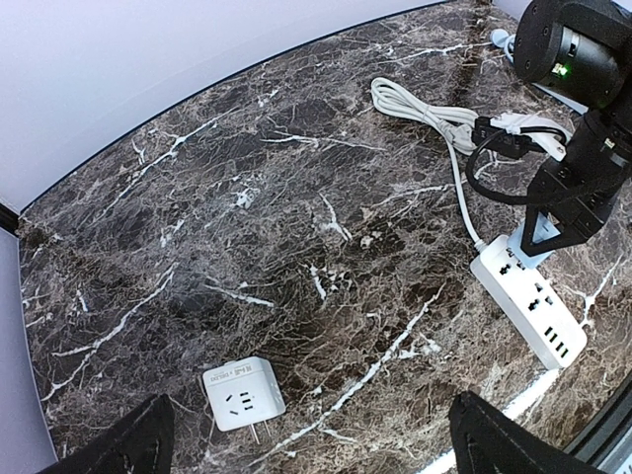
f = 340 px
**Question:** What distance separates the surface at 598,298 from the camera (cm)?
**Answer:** 30.3 centimetres

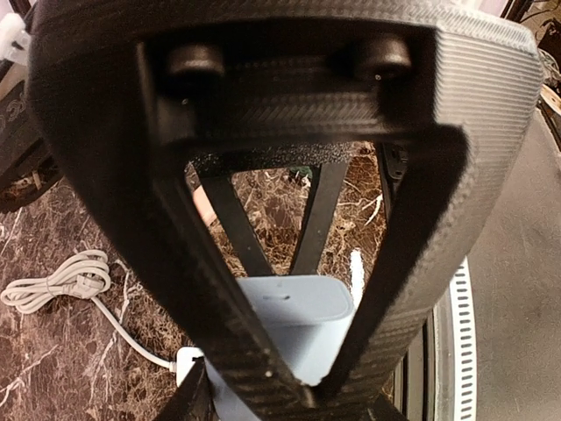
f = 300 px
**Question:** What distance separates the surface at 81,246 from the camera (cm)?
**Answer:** 35.6 centimetres

